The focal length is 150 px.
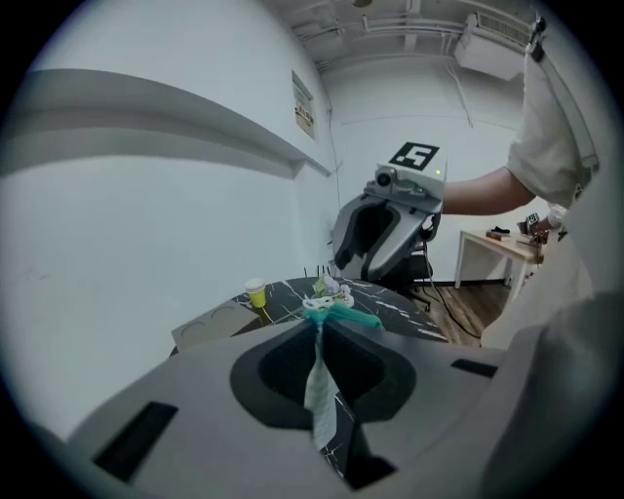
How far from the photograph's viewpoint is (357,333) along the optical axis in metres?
0.086

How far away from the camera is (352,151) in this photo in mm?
1548

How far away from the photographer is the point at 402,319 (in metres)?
0.386

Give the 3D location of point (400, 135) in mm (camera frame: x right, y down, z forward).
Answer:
(979, -1279, 1299)

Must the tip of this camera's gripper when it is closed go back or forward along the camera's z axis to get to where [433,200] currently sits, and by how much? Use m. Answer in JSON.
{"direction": "forward", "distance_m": 0.030}

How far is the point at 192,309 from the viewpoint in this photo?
42.8 cm

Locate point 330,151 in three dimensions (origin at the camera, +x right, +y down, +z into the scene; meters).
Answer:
(0.181, -1.119, 1.526)

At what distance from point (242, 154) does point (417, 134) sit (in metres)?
1.831

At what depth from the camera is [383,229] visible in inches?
7.23

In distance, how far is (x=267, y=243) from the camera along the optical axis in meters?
0.867

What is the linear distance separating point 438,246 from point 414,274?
674mm

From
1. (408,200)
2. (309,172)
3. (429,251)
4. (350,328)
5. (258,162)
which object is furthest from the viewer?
(429,251)

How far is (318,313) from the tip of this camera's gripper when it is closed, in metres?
0.005

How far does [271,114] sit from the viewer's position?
0.591 metres

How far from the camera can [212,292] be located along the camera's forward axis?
0.518 metres

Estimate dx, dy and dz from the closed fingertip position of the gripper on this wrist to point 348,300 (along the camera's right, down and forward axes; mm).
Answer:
(108, 127, 369)

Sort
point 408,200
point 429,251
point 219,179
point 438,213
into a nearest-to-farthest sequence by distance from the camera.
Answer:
point 438,213
point 408,200
point 219,179
point 429,251

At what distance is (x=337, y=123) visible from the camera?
149.6 cm

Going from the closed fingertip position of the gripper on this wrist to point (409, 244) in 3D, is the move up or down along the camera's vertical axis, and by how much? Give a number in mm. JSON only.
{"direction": "up", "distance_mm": 57}

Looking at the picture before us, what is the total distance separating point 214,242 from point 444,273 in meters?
2.295

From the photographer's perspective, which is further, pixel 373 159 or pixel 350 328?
pixel 373 159

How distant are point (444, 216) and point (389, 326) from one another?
1.718m

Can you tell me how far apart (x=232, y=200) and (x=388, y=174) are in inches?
26.64

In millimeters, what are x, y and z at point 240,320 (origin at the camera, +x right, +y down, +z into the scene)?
(-222, 218, 389)

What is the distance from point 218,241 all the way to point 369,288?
2.188ft

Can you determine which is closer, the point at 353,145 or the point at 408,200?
the point at 408,200

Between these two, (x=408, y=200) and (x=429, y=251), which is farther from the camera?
(x=429, y=251)
